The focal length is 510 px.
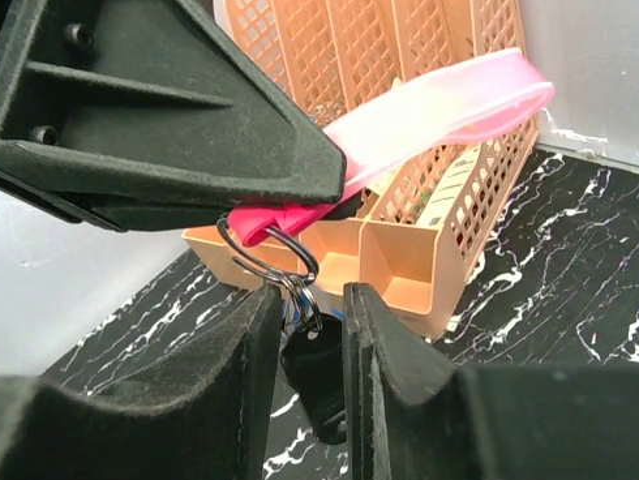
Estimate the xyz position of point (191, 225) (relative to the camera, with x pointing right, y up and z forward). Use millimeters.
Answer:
(-38, 4, 152)

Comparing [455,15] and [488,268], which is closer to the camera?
[488,268]

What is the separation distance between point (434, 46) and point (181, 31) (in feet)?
1.60

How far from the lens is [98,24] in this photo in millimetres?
137

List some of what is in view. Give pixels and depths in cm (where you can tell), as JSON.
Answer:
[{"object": "strap", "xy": [442, 110], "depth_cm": 12.6}, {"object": "dark metal ring", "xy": [269, 257]}, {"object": "dark key", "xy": [318, 372]}]

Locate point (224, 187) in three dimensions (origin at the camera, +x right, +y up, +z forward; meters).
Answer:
(-0.021, 0.012, 0.118)

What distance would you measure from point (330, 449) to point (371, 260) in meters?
0.18

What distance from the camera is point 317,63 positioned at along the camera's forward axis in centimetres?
65.3

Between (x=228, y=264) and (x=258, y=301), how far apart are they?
507 mm

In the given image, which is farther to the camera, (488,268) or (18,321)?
(18,321)

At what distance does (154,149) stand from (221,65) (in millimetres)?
27

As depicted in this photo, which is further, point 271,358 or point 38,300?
point 38,300

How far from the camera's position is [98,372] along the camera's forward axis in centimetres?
66.5

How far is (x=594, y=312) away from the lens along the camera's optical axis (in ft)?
1.43

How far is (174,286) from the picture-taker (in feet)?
2.38

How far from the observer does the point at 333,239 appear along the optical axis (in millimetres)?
566

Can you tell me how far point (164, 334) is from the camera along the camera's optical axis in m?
0.66

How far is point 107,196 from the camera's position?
0.15m
